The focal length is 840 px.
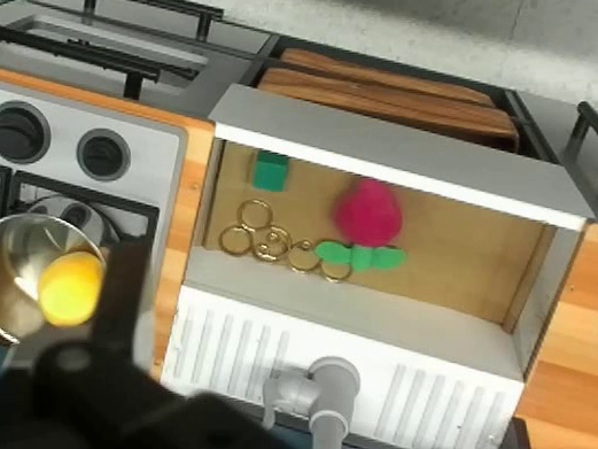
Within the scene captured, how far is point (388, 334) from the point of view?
31.48 inches

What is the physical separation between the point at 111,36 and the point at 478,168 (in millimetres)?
474

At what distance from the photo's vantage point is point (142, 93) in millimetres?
820

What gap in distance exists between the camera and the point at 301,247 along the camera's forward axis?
34.23 inches

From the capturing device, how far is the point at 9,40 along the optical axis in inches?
33.07

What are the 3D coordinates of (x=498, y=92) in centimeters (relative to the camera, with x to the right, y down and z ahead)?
(28.8, -19.3, 124.1)

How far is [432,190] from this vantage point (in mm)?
762

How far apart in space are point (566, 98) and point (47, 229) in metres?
0.83

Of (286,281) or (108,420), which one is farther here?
(286,281)

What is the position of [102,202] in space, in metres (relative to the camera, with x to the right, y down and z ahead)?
(-0.190, -0.021, 0.799)

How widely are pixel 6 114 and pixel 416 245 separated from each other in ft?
1.37

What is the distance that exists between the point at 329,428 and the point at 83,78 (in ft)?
1.34

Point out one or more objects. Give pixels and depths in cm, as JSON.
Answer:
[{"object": "green block", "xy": [270, 171], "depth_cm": 83.3}]

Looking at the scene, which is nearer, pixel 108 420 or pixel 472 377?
pixel 108 420

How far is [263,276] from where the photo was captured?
0.85 m

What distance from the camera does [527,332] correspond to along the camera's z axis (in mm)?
816

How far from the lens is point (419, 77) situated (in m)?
1.23

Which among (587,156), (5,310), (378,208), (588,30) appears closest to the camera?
(5,310)
